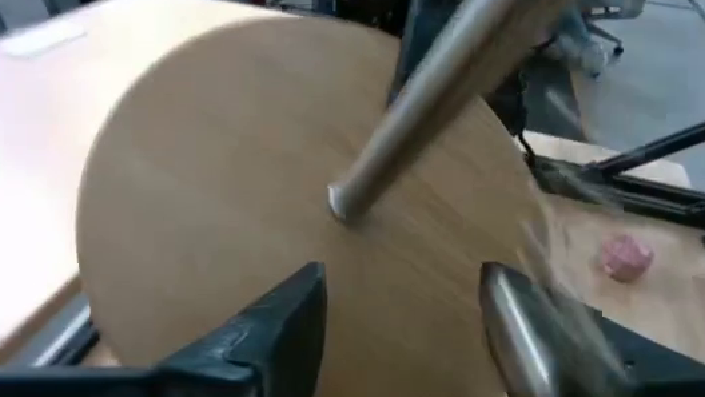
The surface at (688, 67) or the surface at (407, 47), farther from camera?
=> the surface at (688, 67)
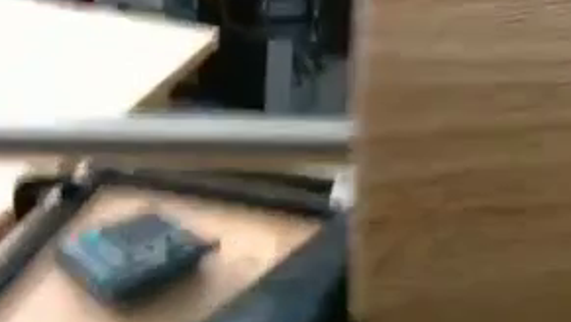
The surface at (38, 93) or the surface at (185, 293), farther from camera?
=> the surface at (38, 93)
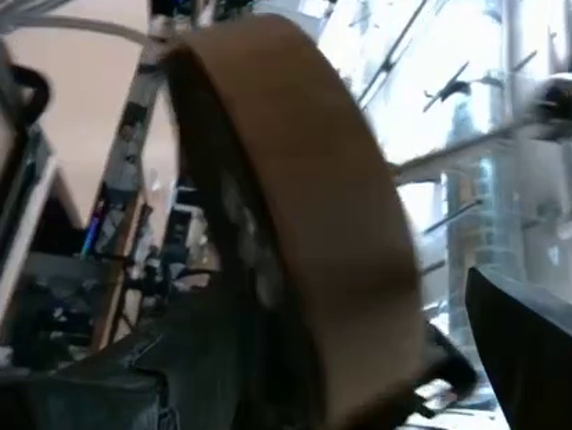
The surface at (490, 43) or the surface at (154, 101), farther from camera?
=> the surface at (490, 43)
